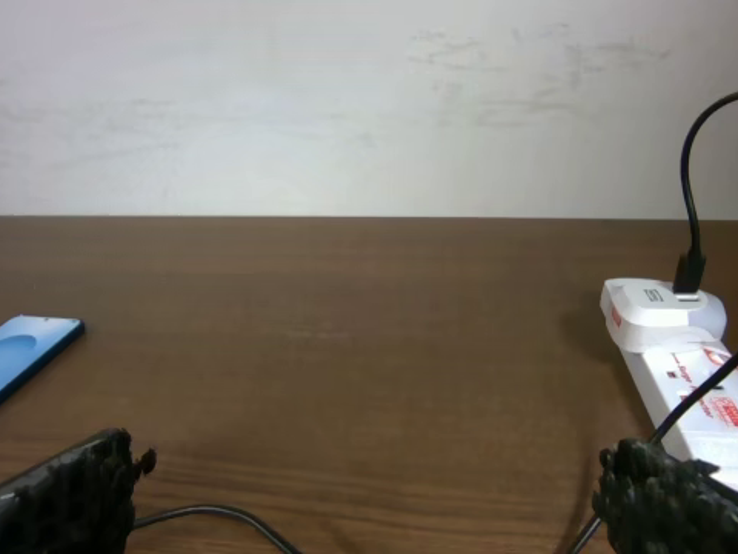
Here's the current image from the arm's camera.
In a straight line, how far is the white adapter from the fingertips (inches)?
11.1 inches
